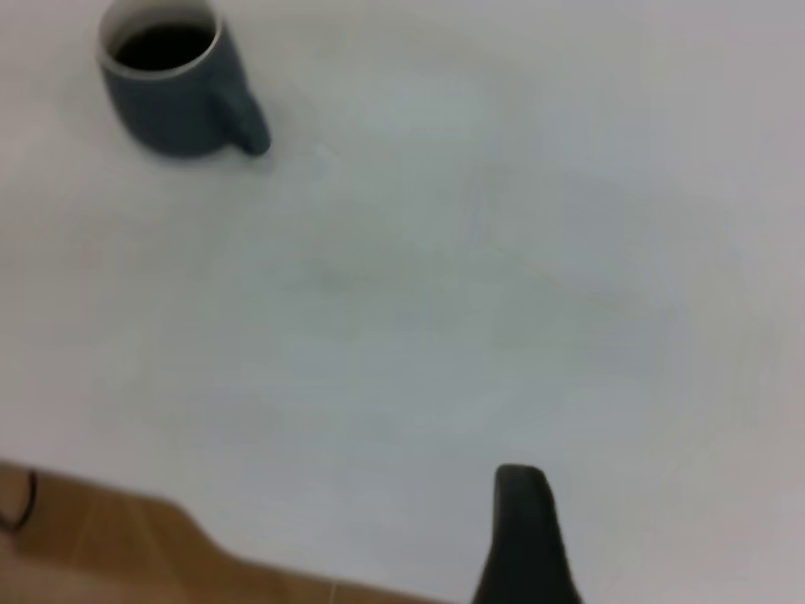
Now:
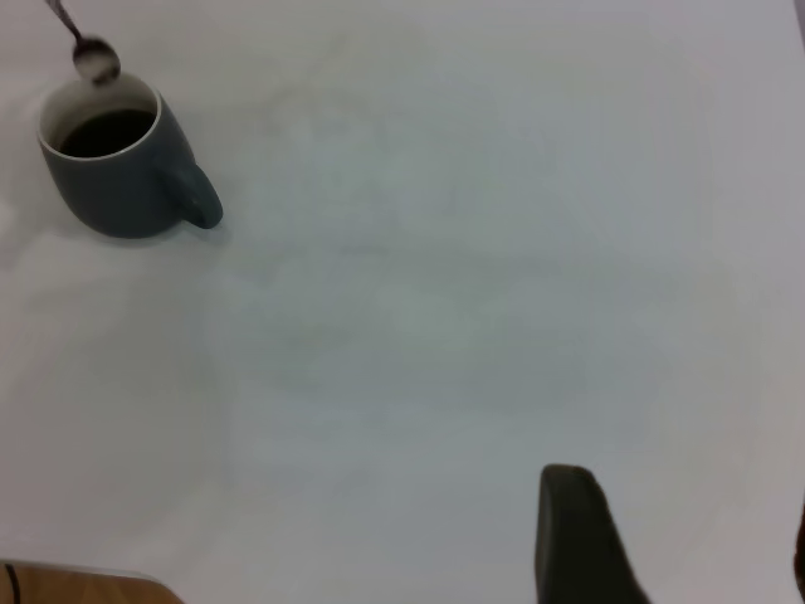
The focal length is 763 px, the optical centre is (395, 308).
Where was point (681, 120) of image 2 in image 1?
[751, 95]
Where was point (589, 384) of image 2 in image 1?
[616, 359]
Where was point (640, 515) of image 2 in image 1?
[648, 494]
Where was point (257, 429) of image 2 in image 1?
[283, 364]
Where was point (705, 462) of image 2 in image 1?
[720, 450]
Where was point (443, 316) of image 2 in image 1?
[479, 273]
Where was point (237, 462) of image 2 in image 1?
[260, 393]
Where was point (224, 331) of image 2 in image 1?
[260, 262]
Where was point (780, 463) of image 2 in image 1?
[796, 461]
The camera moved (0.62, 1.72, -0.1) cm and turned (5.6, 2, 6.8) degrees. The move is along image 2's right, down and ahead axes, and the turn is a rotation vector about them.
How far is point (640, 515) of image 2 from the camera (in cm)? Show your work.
Same point in image 1: (648, 494)
Lens distortion: small
With the camera's turn undone = (648, 494) rotated by (-5.6, -2, -6.8) degrees = (650, 542)
Shift in y = 542 − 515 = 27 px
Pixels from centre = 542 − 308 = 234 px
Depth = (focal length × move down − pixels from centre × move ahead) ÷ shift = (763 × 1.72 − 234 × (-0.1)) ÷ 27 = (1312.36 − (-23.4)) ÷ 27 = 1335.76 ÷ 27 = 49.5 cm
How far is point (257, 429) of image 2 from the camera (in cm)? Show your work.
Same point in image 1: (283, 364)
Lens distortion: small
With the camera's turn undone = (283, 364) rotated by (-5.6, -2, -6.8) degrees = (266, 455)
Shift in y = 455 − 429 = 26 px
Pixels from centre = 455 − 308 = 147 px
Depth = (focal length × move down − pixels from centre × move ahead) ÷ shift = (763 × 1.72 − 147 × (-0.1)) ÷ 26 = (1312.36 − (-14.7)) ÷ 26 = 1327.06 ÷ 26 = 51.0 cm
